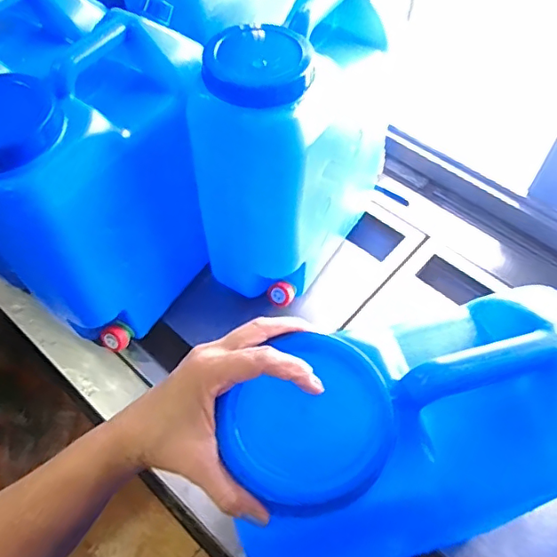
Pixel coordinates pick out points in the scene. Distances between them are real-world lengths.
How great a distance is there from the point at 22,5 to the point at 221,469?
2.183ft

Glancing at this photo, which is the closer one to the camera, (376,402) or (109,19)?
(376,402)

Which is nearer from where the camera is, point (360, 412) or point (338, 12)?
point (360, 412)

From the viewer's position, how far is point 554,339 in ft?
1.248

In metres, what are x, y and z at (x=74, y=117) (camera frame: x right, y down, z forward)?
(-0.220, -0.174, 0.576)

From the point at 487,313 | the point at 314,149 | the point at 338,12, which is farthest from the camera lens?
the point at 338,12

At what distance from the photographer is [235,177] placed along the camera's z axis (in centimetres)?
68.0

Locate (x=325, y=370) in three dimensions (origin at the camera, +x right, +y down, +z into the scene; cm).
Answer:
(3.3, 6.4, 37.3)

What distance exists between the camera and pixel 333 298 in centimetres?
90.8

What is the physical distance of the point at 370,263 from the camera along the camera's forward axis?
0.950 meters

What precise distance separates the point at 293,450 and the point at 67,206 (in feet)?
1.270

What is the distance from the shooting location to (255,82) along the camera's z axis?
0.555 metres

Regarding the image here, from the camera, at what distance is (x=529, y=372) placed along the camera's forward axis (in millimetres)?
387

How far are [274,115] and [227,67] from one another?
0.068 meters

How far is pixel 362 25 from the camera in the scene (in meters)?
0.686

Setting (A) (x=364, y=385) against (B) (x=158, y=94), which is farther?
(B) (x=158, y=94)

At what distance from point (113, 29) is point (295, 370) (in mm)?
477

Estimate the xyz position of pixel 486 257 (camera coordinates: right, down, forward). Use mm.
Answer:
(387, -40, 985)

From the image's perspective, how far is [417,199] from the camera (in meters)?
1.048

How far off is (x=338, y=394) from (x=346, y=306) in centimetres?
54.7

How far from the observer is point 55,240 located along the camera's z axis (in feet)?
1.987

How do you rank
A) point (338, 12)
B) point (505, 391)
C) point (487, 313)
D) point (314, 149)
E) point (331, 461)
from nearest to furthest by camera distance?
1. point (331, 461)
2. point (505, 391)
3. point (487, 313)
4. point (314, 149)
5. point (338, 12)

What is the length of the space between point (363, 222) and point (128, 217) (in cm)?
48.5
